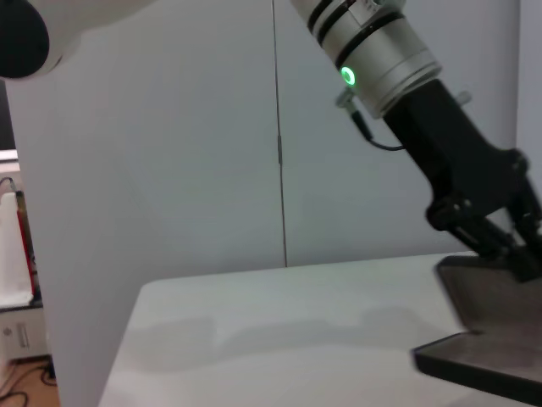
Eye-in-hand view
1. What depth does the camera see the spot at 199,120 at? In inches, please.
Looks like 30.5 inches.
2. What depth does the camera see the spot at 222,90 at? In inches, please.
Looks like 30.3 inches.
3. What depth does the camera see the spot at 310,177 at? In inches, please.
Looks like 31.9 inches.
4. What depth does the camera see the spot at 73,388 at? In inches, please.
Looks like 33.5 inches.
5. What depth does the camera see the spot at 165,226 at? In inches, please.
Looks like 31.6 inches.
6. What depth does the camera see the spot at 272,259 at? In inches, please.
Looks like 32.7 inches.
